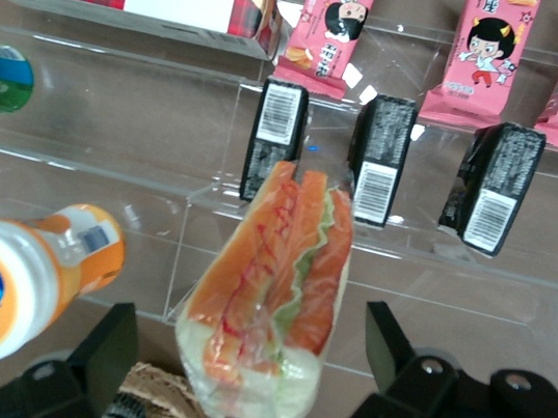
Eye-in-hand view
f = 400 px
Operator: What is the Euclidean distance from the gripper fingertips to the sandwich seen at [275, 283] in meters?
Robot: 0.018
